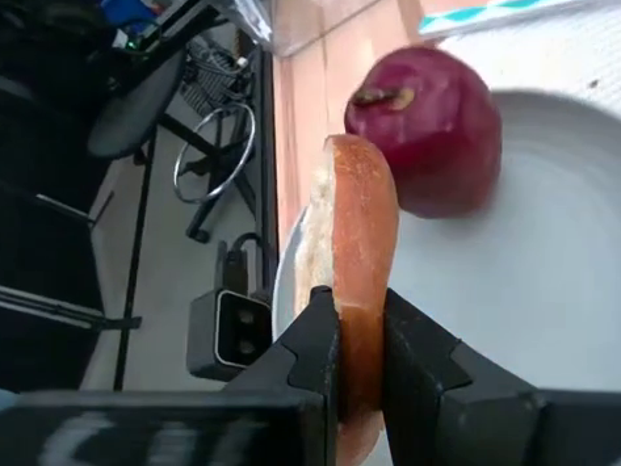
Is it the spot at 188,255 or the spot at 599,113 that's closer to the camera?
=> The closer one is the spot at 599,113.
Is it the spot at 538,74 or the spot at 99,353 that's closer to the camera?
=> The closer one is the spot at 538,74.
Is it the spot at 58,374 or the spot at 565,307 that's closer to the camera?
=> The closer one is the spot at 565,307.
